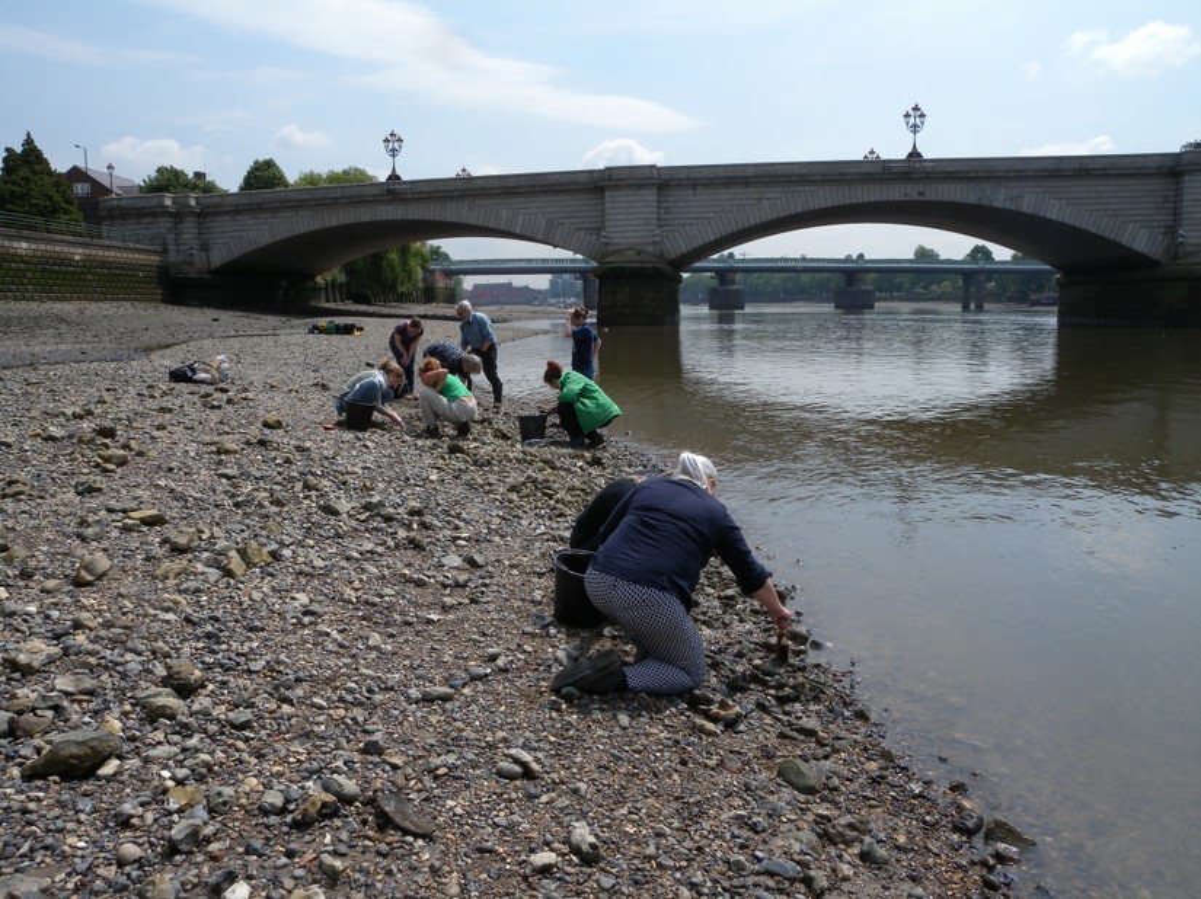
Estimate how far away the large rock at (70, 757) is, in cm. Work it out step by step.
Endpoints: (22, 766), (118, 750)
Physical size ~ 35.3 cm
Size in the image = sqrt((118 - 22)**2 + (766 - 750)**2) = 97 px
Focal length ~ 970 px
Distance from the camera = focal length * physical size / size in the image = 970 * 35.3 / 97 = 353.0 cm
